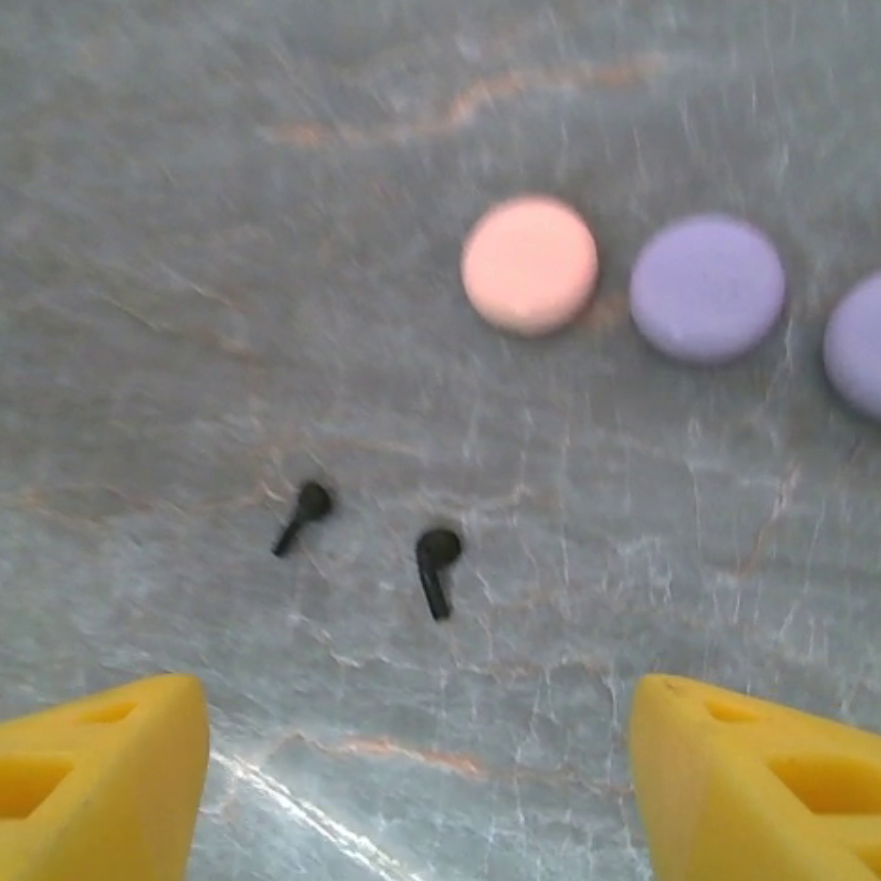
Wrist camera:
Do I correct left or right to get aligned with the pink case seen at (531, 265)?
Right.
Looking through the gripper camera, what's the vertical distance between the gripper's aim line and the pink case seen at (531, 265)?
Up 1.0 cm.
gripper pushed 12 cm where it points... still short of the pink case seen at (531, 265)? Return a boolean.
True
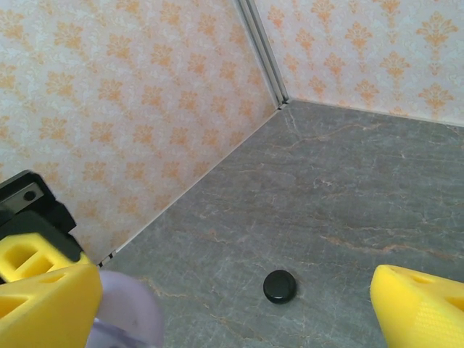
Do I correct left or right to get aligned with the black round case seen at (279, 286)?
Right.
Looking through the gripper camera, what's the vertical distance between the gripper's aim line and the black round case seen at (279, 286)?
Down 25.6 cm.
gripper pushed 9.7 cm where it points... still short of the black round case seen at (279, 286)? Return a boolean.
True
